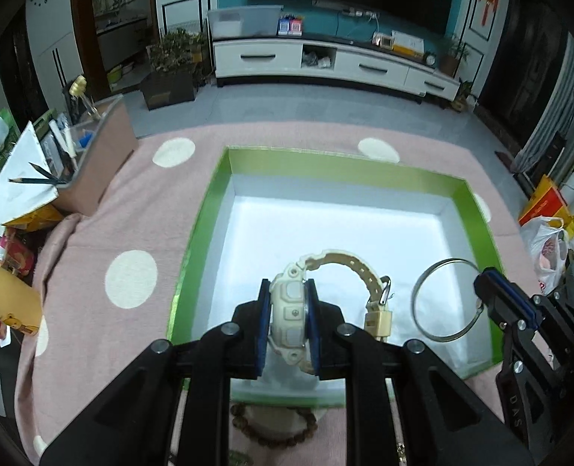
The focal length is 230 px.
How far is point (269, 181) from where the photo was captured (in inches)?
9.42

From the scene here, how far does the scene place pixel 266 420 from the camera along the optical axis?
14.2cm

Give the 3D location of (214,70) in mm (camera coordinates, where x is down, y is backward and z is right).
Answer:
(-1184, -1310, -531)

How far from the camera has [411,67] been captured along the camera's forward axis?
1231mm

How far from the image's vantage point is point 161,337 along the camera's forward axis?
17.4 cm

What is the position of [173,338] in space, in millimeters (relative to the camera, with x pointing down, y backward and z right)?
(65, -117, -69)

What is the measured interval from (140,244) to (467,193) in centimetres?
38.3

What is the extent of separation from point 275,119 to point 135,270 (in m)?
1.182

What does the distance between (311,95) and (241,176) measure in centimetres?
145.3

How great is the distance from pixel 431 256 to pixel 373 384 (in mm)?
233

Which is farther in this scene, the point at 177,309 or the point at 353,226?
the point at 353,226

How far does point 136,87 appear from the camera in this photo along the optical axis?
61.42 inches

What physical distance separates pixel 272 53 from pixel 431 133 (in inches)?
48.75

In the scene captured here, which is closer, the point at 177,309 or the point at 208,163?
the point at 177,309

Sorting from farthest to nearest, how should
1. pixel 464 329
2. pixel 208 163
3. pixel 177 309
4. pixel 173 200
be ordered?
pixel 208 163 > pixel 173 200 > pixel 464 329 > pixel 177 309

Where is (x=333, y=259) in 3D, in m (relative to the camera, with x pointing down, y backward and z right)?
(0.015, -0.128, 0.026)

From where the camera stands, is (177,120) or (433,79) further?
(433,79)

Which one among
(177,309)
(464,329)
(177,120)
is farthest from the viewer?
(177,120)

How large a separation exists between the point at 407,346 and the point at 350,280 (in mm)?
153

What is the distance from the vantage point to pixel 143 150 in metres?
0.314

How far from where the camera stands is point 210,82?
140.4 cm

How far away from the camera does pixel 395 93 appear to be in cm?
148.5

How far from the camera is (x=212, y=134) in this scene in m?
0.335
